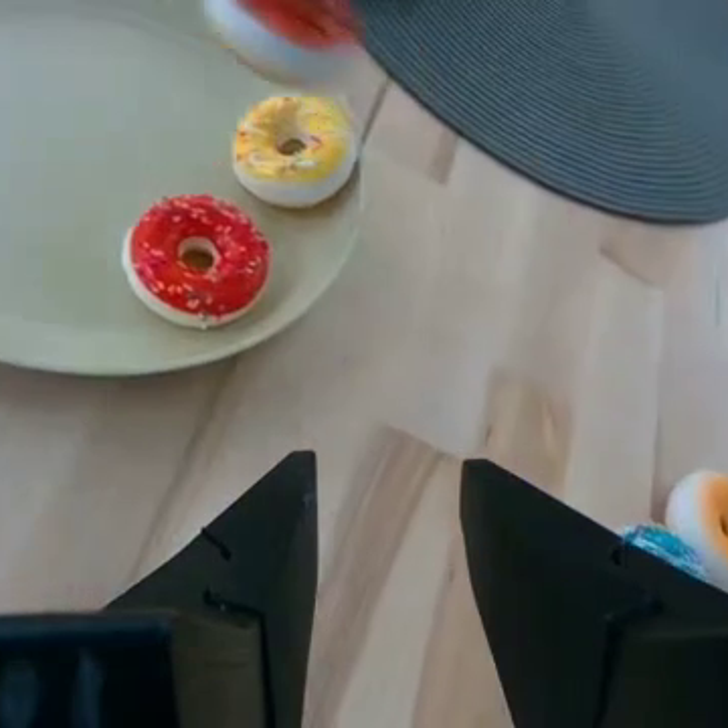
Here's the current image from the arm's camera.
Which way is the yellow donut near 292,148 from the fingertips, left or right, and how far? Left: 1.2 inches
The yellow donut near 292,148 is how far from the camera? 10.3 inches
